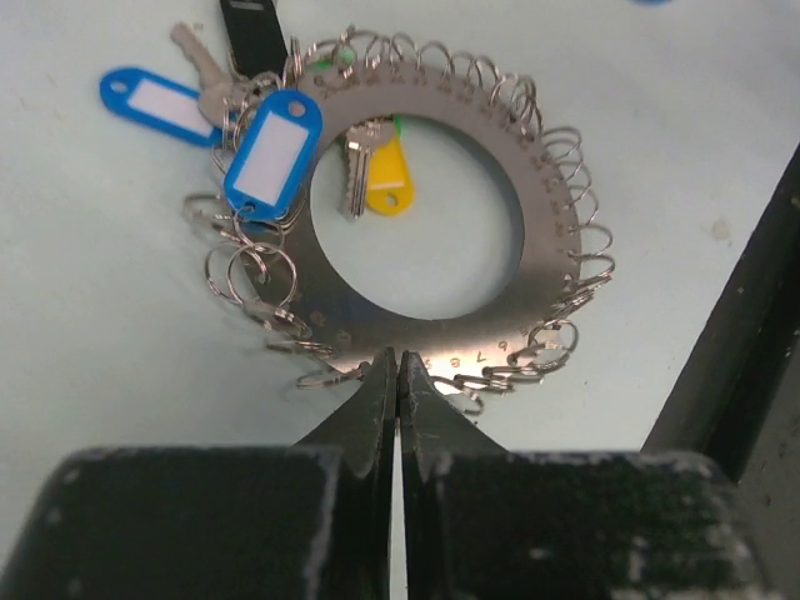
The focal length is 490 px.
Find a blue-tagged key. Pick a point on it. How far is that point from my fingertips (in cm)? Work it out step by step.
Where the fingertips would meet: at (398, 362), depth ≈ 14.9 cm
Blue-tagged key: at (273, 156), depth ≈ 17.3 cm
Forward = object depth - fingertip depth = 17.3 - 14.9 = 2.4 cm
Right of the fingertips ≈ -4.5 cm
Down from the fingertips ≈ -7.0 cm
Distance = √(forward² + right² + down²) = √(2.4² + (-4.5)² + (-7.0)²) = 8.7 cm
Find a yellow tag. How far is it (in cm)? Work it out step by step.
Position in the image: (390, 188)
Opposite edges: (369, 174), (409, 174)
Span in pixels = 409 - 369 = 40 px
Real span ≈ 1.6 cm
Depth = focal length · real span / span in pixels = 490 · 1.6 / 40 = 19.6 cm
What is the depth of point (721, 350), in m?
0.23
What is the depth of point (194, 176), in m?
0.18
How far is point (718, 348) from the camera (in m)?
0.23
